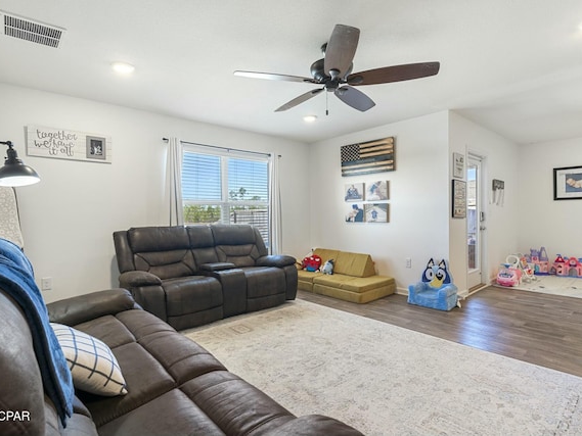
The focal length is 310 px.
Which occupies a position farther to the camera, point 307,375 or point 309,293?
point 309,293

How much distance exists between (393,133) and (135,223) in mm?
3826

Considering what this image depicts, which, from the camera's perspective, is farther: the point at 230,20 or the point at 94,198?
the point at 94,198

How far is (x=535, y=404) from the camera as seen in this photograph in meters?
1.96

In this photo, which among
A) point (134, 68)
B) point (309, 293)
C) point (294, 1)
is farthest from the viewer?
point (309, 293)

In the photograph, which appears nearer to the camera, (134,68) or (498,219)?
(134,68)

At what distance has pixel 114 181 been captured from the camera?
12.3 ft

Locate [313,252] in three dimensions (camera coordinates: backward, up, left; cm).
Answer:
(-568, -63, -40)

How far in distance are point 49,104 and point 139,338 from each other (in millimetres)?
2989

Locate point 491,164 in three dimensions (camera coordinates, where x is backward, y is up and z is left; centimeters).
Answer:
(-520, 87, -328)

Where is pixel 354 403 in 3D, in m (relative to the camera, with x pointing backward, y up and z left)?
(-1.99, -1.18, -0.40)

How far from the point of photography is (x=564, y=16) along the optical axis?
2.15 m

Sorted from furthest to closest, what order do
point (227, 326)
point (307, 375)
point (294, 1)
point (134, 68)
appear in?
point (227, 326) > point (134, 68) > point (307, 375) > point (294, 1)

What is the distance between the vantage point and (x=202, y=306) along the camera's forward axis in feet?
10.9

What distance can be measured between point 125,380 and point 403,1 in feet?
8.43

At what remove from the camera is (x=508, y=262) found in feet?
18.4

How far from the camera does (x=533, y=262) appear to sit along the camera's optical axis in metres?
6.04

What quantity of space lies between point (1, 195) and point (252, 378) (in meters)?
2.90

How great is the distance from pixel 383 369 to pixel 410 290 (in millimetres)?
1967

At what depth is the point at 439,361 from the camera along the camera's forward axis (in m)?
2.51

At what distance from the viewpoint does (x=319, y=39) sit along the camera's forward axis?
7.80 feet

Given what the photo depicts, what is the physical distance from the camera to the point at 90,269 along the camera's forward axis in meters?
3.56

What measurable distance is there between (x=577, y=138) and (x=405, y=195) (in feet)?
12.5
